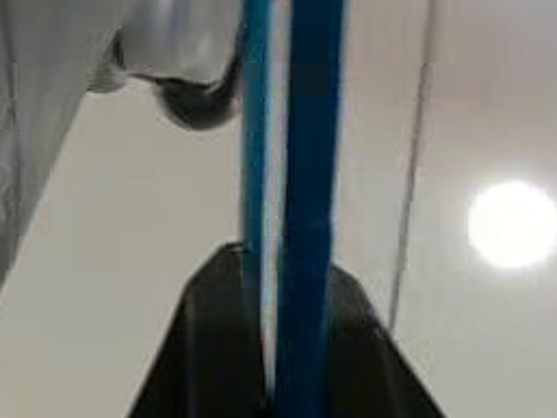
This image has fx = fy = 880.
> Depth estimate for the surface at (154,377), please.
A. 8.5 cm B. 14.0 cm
A
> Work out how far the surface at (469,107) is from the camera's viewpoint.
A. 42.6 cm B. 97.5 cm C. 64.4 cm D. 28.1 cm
C
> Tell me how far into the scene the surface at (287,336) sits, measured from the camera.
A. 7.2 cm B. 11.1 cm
A
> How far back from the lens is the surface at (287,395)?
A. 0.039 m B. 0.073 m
B
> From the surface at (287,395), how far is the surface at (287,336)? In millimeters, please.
5 mm
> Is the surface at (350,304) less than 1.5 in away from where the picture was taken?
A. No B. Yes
A
